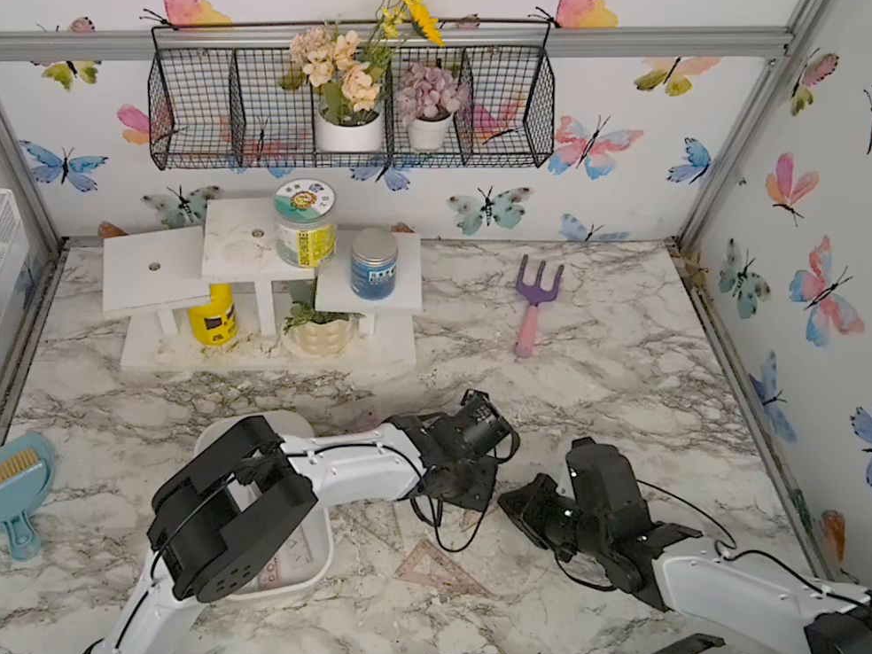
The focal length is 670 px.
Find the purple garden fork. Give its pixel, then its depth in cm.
(536, 293), 116.4 cm
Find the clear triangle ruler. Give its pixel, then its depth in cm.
(382, 517), 90.8 cm
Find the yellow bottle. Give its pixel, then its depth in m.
(214, 323), 1.016 m
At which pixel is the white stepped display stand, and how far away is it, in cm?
(215, 291), 97.9 cm
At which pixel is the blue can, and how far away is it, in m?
(374, 251), 0.898 m
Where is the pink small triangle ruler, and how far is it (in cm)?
(463, 580), 85.6 cm
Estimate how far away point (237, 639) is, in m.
0.815
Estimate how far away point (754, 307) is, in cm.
108.8
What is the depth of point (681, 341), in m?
1.097
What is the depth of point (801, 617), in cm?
48.0
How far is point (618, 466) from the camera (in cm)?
70.3
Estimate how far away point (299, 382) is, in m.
1.048
